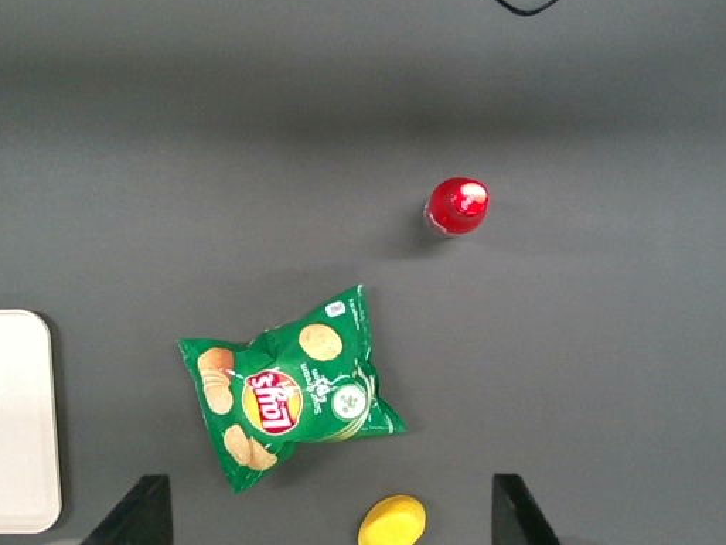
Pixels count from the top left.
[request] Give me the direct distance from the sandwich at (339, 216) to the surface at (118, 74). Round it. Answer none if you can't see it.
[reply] none
[request] depth of the surface at (638, 395)
Round it.
[reply] roughly 0.62 m
[request] Locate a green chip bag and estimate the distance from the camera (meters). Answer none if you can't see it.
[reply] (283, 404), 0.53 m
